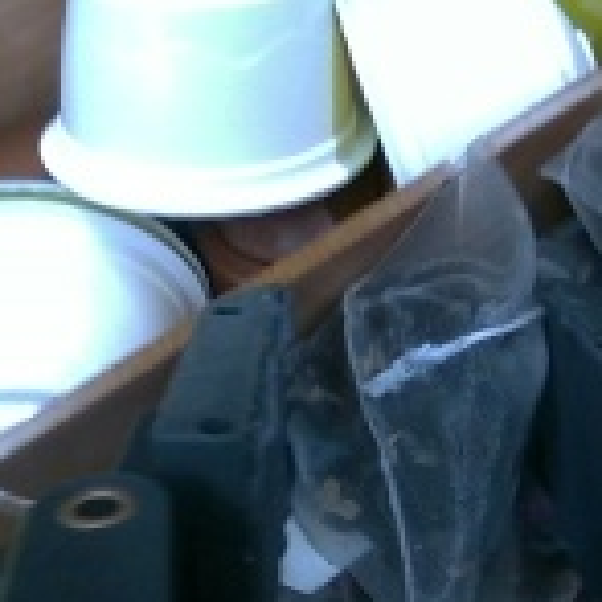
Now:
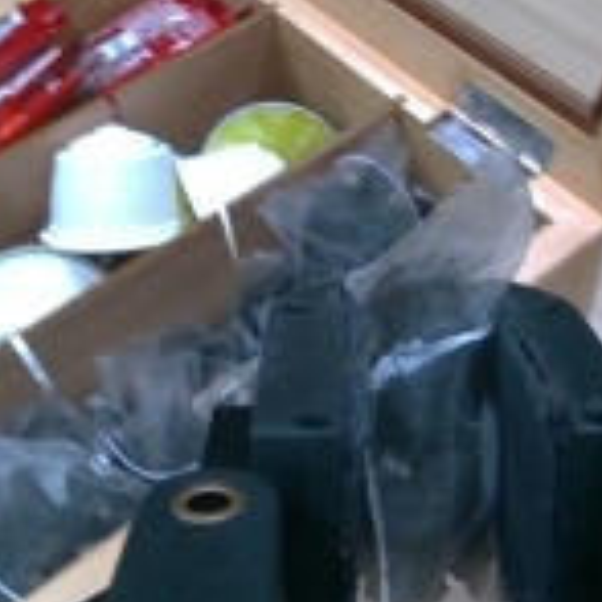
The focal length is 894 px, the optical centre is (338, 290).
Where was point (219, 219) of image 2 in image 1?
[449, 179]
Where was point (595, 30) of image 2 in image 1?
out of view
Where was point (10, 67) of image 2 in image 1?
out of view
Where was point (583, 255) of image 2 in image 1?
out of view
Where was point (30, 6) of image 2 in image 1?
out of view
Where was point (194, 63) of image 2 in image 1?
out of view
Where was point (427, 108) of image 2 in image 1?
out of view
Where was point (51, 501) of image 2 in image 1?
out of view
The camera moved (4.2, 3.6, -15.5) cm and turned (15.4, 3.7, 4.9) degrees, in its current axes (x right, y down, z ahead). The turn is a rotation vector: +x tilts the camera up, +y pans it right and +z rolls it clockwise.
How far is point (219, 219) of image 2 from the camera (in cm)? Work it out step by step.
Match in image 1: (449, 179)
Lens distortion: small
Corrected for the turn = (449, 179) rotated by (-15.4, -3.7, -4.9) degrees = (391, 414)
Parallax in y = 414 − 219 = 195 px
Pixels from centre = 414 − 290 = 124 px
Depth = (focal length × move down − pixels from centre × move ahead) ÷ parallax = (894 × 3.6 − 124 × (-15.5)) ÷ 195 = (3218.4 − (-1922)) ÷ 195 = 5140.4 ÷ 195 = 26.4 cm
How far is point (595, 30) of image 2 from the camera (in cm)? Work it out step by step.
Match in image 1: out of view, so can't triangulate
Depth by eye ≈ 26.5 cm
